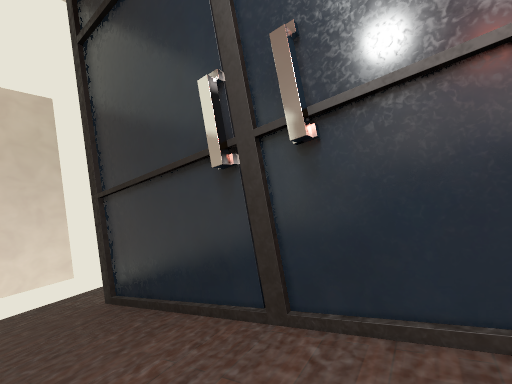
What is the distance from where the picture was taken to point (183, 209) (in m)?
1.664

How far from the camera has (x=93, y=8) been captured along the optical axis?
7.401ft

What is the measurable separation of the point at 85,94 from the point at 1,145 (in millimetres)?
2894

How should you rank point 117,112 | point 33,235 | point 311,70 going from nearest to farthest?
1. point 311,70
2. point 117,112
3. point 33,235

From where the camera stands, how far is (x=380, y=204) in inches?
39.08

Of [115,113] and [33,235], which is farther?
[33,235]

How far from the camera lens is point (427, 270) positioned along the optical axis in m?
0.913

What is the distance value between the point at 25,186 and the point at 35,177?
20.6 cm

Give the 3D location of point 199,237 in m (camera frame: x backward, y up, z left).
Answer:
(-1.587, -0.289, 0.359)

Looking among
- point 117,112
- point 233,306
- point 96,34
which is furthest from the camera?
point 96,34

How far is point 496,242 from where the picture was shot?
0.806 meters

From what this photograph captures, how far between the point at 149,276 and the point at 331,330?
1.417m

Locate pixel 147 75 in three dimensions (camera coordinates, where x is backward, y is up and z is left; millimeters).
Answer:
(-1834, 856, 797)

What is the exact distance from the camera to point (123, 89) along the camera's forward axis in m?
2.024

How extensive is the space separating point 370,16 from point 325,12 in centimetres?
20.0

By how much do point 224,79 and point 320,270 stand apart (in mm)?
1151

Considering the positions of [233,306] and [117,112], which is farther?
[117,112]

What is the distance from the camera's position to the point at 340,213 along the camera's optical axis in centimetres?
108.2

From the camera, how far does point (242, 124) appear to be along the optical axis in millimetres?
1312

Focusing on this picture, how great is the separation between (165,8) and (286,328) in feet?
6.897

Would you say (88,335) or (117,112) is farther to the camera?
(117,112)

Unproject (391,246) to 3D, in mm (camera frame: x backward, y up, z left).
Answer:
(-976, -213, -530)

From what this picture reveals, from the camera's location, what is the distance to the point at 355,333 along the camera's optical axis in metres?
1.027
